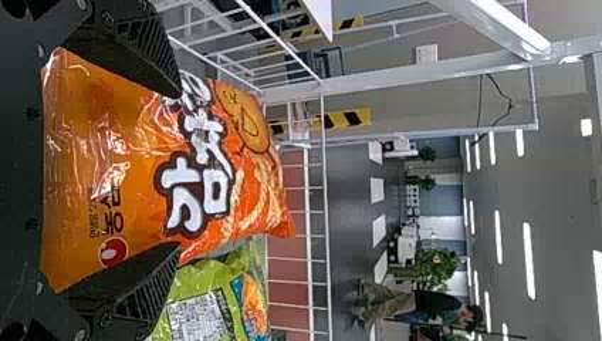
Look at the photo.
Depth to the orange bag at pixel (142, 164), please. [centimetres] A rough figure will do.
17
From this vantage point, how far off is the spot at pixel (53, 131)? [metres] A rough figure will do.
0.15
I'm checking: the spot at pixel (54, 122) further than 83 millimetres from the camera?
yes
